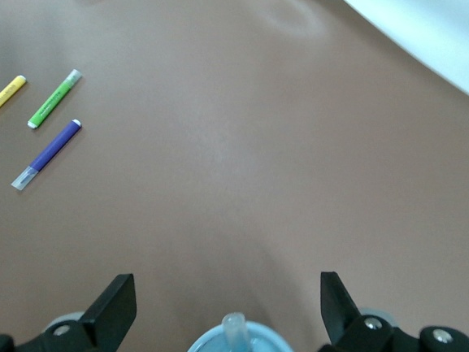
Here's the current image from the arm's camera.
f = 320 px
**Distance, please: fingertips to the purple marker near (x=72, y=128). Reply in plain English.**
Distance is 44.1 centimeters.

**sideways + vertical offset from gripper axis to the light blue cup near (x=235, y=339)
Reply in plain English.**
Go 0.2 centimeters to the right and 7.0 centimeters down.

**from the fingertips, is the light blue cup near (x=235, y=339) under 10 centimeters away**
yes

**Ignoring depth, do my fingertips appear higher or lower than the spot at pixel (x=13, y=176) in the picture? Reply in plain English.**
The fingertips are lower in the picture.

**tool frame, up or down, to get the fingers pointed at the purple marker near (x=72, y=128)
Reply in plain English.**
In gripper coordinates, pointing straight at the purple marker near (x=72, y=128) requires the gripper to move up.

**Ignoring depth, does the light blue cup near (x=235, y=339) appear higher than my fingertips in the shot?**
No.

